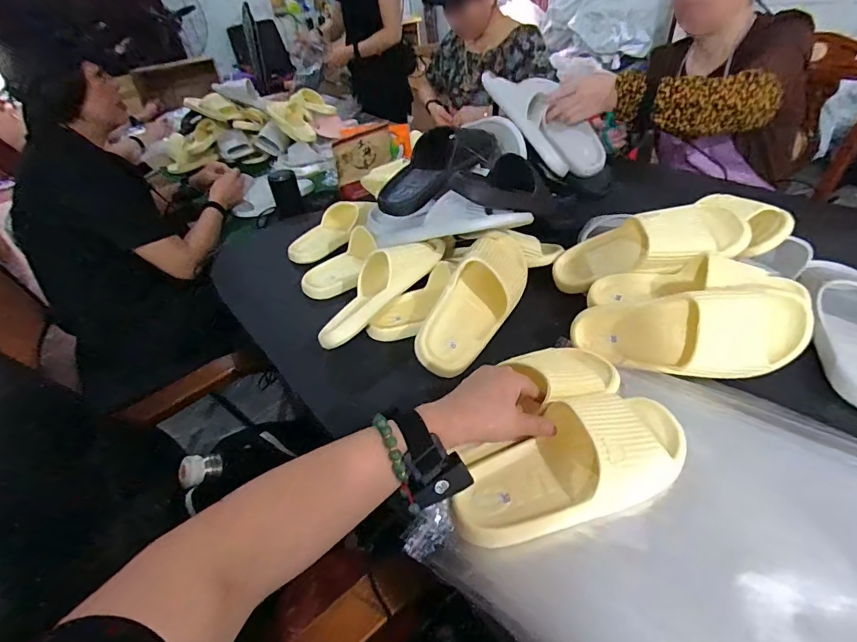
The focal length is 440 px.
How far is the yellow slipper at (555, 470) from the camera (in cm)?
42.8
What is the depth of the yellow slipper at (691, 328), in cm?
51.9
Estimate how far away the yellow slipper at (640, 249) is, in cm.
62.7
